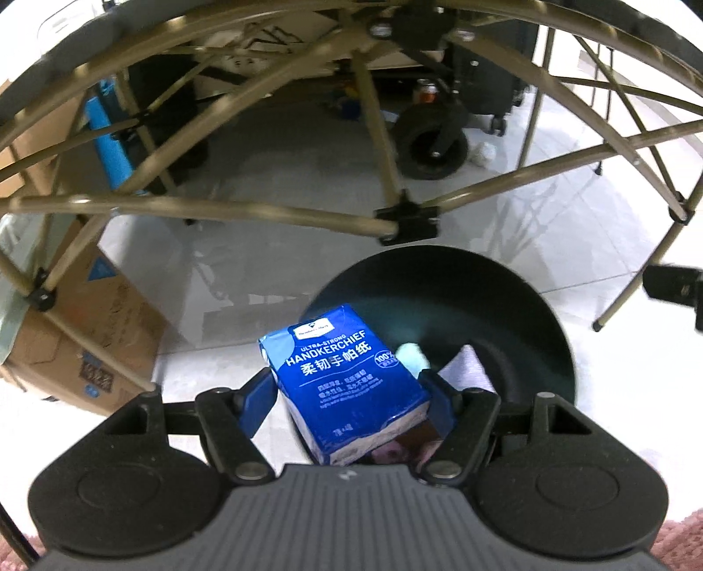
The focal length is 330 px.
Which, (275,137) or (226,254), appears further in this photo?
(275,137)

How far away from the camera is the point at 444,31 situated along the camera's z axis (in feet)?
0.375

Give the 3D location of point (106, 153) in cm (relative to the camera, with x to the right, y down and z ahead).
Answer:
(-69.8, -40.6, 68.5)

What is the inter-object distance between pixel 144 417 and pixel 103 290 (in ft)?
1.493

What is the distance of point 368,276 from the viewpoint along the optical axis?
28.6cm

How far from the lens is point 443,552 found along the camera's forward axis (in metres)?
0.037

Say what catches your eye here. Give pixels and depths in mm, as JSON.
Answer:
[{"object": "blue handkerchief tissue pack", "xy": [347, 378], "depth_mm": 133}, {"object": "light blue crumpled wad", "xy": [413, 354], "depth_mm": 416}, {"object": "wheeled cart", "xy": [433, 141], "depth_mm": 658}, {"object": "round black trash bin", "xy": [505, 299], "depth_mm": 275}]

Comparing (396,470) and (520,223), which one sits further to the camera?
(520,223)

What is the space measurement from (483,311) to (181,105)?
2.164ft

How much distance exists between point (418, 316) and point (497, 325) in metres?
0.092

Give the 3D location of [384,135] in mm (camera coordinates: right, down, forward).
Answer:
(31, -140, 263)

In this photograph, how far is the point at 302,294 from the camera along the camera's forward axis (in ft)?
1.943

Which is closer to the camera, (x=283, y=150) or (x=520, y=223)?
(x=520, y=223)

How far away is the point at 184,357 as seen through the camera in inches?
21.12

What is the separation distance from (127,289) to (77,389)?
197 mm

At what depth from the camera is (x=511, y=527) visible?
0.130 ft

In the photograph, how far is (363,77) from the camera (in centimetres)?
28.0

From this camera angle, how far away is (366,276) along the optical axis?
28.4 centimetres
